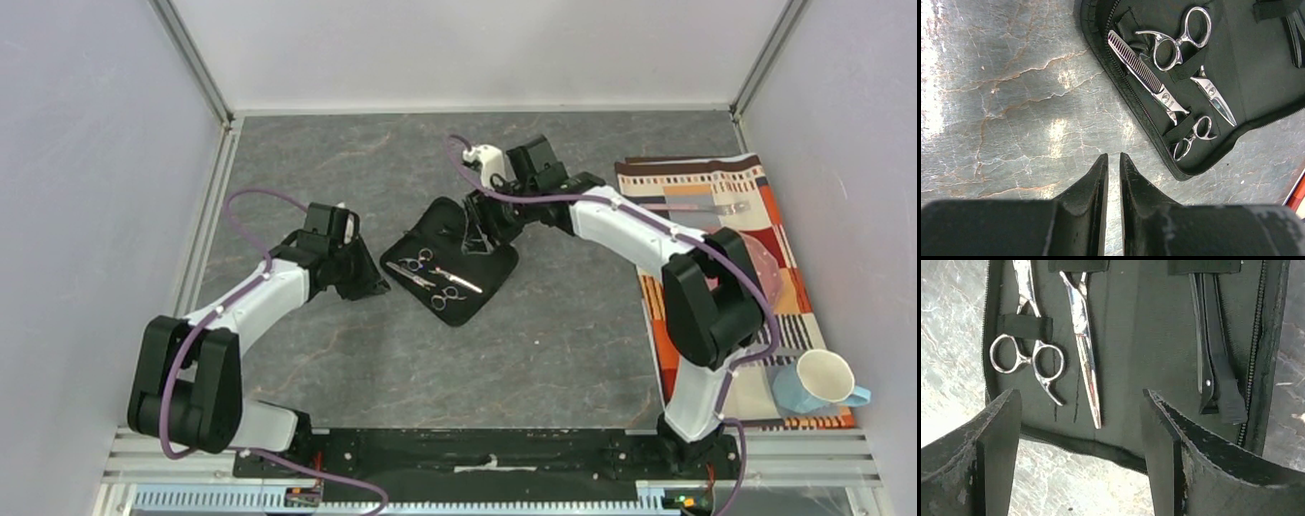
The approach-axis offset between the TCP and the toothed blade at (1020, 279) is 5.0 in.
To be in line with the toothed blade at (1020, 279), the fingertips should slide 1.7 in to the left.
